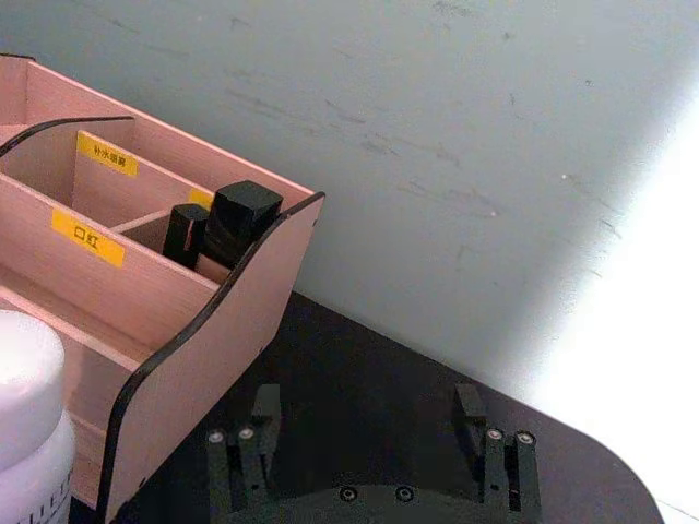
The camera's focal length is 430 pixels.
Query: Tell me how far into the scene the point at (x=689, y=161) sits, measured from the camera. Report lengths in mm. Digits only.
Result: 325
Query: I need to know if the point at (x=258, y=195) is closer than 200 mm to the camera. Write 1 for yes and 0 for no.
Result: 0
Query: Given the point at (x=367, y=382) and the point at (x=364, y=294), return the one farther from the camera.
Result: point at (x=364, y=294)
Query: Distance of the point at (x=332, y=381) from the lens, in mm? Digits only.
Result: 351
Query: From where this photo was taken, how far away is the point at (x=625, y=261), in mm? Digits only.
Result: 364
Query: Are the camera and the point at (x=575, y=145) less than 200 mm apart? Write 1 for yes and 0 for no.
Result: 0
